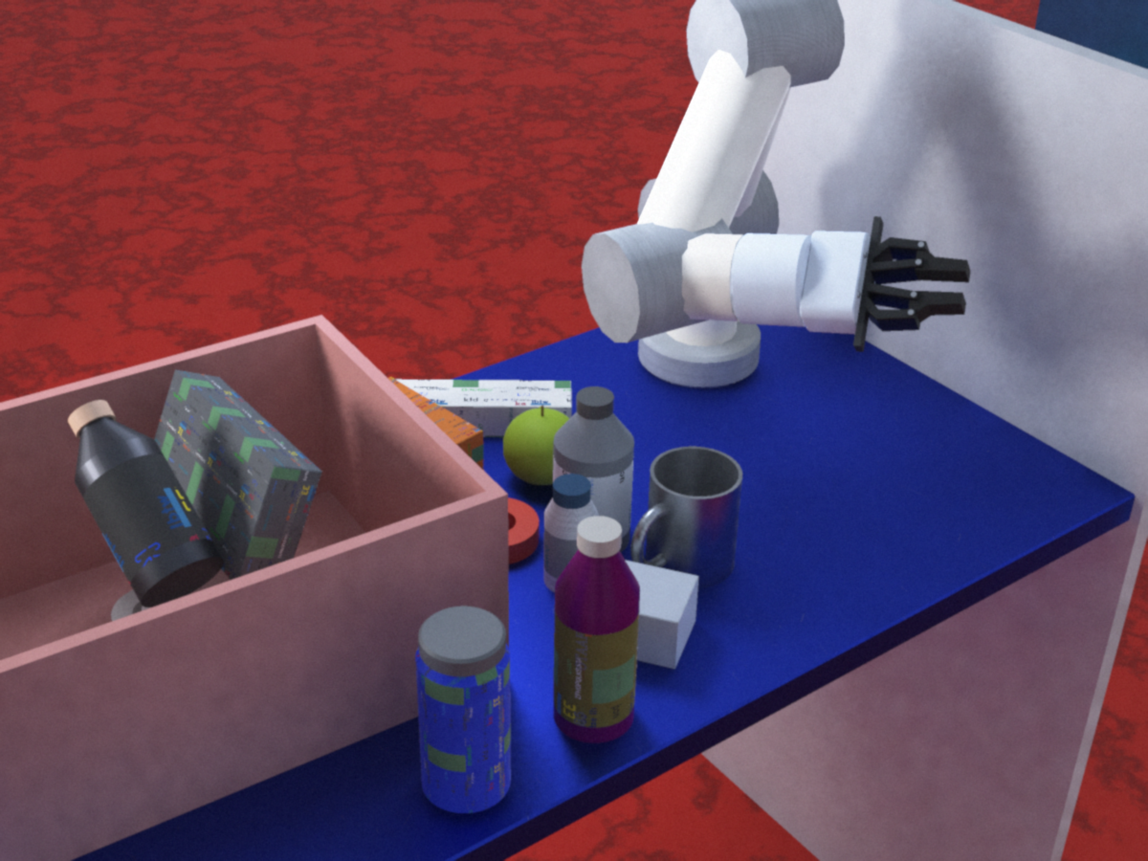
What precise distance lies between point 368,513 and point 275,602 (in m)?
0.293

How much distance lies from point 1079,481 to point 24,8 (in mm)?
4116

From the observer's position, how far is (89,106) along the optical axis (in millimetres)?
4079

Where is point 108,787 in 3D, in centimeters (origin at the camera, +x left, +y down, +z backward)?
(30.2, 23.2, -102.6)

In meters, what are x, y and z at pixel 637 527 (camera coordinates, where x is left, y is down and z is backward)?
(-0.050, 0.076, -1.239)

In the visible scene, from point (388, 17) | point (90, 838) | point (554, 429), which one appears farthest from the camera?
point (388, 17)

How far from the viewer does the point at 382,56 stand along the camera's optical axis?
14.514 feet

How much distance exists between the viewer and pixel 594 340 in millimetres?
1623

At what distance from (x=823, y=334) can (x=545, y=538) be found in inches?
20.00

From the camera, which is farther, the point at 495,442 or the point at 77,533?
the point at 495,442

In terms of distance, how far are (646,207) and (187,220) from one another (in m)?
2.415

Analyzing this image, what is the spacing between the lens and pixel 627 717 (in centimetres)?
113.9

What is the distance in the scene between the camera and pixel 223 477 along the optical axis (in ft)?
3.703

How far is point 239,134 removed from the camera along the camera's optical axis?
3.944 metres

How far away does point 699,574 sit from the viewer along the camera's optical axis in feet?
4.194

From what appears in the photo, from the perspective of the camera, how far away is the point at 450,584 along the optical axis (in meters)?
1.110

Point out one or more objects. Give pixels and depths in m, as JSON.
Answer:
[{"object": "box", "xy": [236, 473], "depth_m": 1.114}, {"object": "bottle", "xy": [595, 636], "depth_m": 1.082}]

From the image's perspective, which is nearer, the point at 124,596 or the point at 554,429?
the point at 124,596
